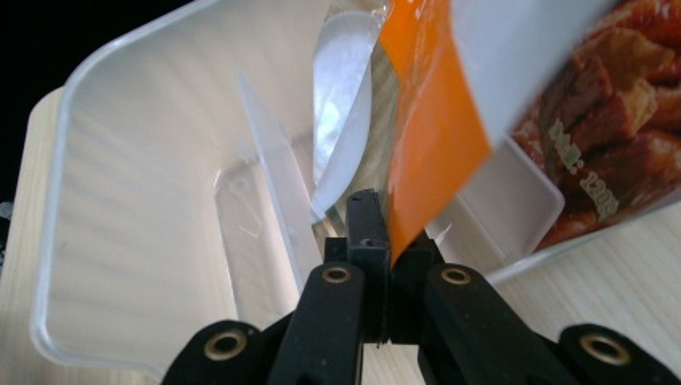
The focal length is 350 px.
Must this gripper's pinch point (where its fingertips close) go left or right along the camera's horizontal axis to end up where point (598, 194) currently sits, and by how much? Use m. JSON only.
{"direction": "right", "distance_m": 0.076}

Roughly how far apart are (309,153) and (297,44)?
0.064 metres

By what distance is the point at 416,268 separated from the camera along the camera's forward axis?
7.7cm

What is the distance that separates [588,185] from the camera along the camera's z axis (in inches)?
4.60

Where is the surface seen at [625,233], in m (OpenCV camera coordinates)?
(0.127, 0.018, 0.154)

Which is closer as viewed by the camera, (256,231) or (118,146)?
(118,146)

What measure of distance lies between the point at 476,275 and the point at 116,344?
0.109 meters

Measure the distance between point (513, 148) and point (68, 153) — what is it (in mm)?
186

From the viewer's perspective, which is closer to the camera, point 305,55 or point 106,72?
point 106,72

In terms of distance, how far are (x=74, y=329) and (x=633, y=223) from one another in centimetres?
21.6

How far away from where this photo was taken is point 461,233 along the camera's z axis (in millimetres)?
171

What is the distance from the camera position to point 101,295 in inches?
4.43

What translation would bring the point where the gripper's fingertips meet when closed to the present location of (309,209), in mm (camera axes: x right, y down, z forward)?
(-26, 3, 84)

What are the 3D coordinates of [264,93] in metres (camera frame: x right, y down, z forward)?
(-0.042, -0.054, 0.192)

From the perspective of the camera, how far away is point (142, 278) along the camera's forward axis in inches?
5.28

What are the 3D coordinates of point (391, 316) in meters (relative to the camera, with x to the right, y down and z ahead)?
(0.012, 0.029, 0.080)

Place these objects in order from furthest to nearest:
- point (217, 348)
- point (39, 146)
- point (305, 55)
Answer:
1. point (39, 146)
2. point (305, 55)
3. point (217, 348)

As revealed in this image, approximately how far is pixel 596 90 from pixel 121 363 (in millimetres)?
175

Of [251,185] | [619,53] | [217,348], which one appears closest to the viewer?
[217,348]

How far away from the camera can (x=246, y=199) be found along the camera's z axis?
21.0 centimetres

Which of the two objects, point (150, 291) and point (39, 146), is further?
point (39, 146)

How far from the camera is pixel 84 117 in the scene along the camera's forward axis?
14.1 centimetres

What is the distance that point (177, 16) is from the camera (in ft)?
0.495

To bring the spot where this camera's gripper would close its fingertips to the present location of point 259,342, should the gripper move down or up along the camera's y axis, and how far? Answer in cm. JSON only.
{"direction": "down", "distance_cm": 1.8}

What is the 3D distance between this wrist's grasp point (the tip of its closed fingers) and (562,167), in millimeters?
77

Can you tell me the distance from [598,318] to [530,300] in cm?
2.5

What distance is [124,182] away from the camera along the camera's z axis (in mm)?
148
